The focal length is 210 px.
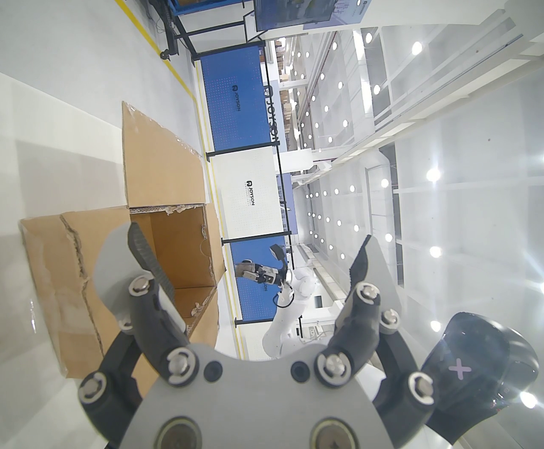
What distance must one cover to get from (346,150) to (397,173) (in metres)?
1.547

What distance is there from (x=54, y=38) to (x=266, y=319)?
12.782 ft

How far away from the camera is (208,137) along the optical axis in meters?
3.085

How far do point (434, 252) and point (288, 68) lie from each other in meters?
6.743

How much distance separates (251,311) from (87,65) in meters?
3.581

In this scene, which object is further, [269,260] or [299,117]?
[299,117]

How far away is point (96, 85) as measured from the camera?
43.94 inches

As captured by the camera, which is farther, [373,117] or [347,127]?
[347,127]

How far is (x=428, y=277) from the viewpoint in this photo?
4476mm

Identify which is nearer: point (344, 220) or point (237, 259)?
point (237, 259)

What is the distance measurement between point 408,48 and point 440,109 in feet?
4.383

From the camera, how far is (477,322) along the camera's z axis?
1.364 feet

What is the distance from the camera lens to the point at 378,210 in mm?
5568

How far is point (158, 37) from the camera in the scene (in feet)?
6.530

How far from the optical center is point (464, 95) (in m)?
3.316

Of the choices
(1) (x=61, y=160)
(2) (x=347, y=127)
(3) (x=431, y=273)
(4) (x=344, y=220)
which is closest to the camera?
(1) (x=61, y=160)

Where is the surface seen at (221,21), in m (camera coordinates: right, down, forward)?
(-0.617, -2.495, 2.365)

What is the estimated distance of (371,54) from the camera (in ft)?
15.552

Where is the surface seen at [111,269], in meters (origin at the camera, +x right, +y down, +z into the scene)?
(-0.069, 0.019, 0.081)

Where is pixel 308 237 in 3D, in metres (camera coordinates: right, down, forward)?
(1.377, 0.487, 7.845)

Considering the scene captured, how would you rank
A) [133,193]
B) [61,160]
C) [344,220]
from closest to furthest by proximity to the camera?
[133,193] → [61,160] → [344,220]

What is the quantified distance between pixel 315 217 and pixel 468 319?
24.194ft

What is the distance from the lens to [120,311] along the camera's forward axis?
78mm
